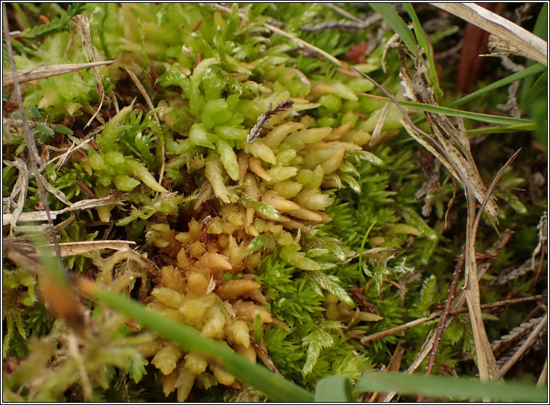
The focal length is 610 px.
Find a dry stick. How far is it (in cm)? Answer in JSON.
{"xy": [473, 278], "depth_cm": 11.7}
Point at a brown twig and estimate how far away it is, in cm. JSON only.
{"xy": [445, 314], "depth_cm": 11.7}
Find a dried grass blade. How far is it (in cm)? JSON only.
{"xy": [89, 54], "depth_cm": 12.1}
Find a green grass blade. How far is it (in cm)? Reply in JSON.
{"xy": [456, 112], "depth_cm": 11.4}
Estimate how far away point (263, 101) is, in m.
0.124
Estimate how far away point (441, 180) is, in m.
0.137
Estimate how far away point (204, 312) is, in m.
0.110
